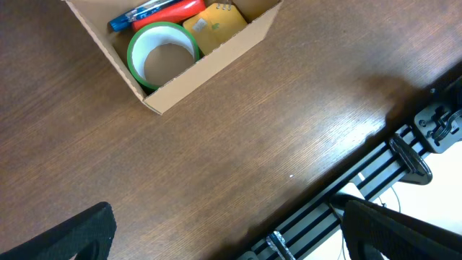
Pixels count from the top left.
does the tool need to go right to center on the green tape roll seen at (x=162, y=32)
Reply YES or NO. NO
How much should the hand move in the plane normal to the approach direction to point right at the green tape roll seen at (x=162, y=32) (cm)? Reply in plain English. To line the gripper up with the green tape roll seen at (x=162, y=32) in its own frame, it should move 9.2 centimetres left and 5.2 centimetres up.
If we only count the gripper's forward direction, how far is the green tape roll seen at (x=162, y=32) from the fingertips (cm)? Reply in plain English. To be level with the green tape roll seen at (x=162, y=32), the gripper must still advance 26.7 centimetres.
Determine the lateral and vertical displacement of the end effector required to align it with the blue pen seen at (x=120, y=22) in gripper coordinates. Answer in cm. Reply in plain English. To center the blue pen seen at (x=120, y=22) on the tool axis, the gripper moves 14.6 centimetres left and 6.5 centimetres up.
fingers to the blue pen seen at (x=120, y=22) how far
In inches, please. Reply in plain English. The separation between the fingertips and the blue pen seen at (x=120, y=22) measures 12.2 inches.
